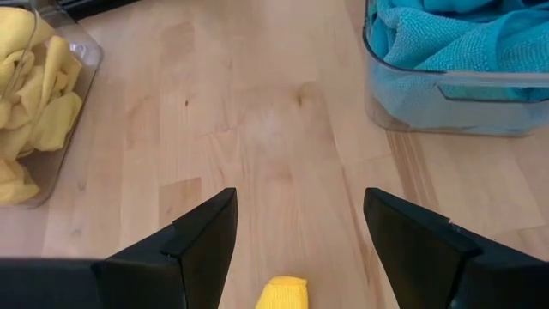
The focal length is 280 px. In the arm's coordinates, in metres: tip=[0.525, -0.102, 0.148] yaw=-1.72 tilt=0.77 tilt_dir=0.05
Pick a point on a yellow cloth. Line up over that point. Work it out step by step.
Yellow cloth: at (285, 291)
Going straight down, the gripper lands at: (321, 244)
Error right in the image ≈ -0.029 m
Error up in the image ≈ -0.036 m
Image right, in the arm's axes = (cos(yaw), sin(yaw)) = (cos(-1.72), sin(-1.72)) = (-0.149, -0.989)
Image up, in the arm's axes = (-sin(yaw), cos(yaw)) = (0.989, -0.149)
Move = error right × image right + error up × image up = -0.029 × (-0.149, -0.989) + (-0.036) × (0.989, -0.149) = (-0.031, 0.034) m
Goal = tip + move = (0.525, -0.102) + (-0.031, 0.034) = (0.494, -0.068) m
Length of the move = √((-0.031)² + 0.034²) = 0.046 m
Lined up before the move (within 0.02 m)? 0.046 ≥ 0.02, so no
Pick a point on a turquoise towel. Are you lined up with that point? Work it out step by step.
Turquoise towel: at (477, 35)
Going straight down, the gripper lands at: (321, 244)
Error right in the image ≈ 0.100 m
Error up in the image ≈ 0.099 m
Image right, in the arm's axes = (cos(yaw), sin(yaw)) = (cos(-1.72), sin(-1.72)) = (-0.149, -0.989)
Image up, in the arm's axes = (-sin(yaw), cos(yaw)) = (0.989, -0.149)
Move = error right × image right + error up × image up = 0.100 × (-0.149, -0.989) + 0.099 × (0.989, -0.149) = (0.083, -0.114) m
Goal = tip + move = (0.525, -0.102) + (0.083, -0.114) = (0.608, -0.216) m
Length of the move = √(0.083² + (-0.114)²) = 0.141 m
Lined up (within 0.02 m)? 0.141 ≥ 0.02, so no
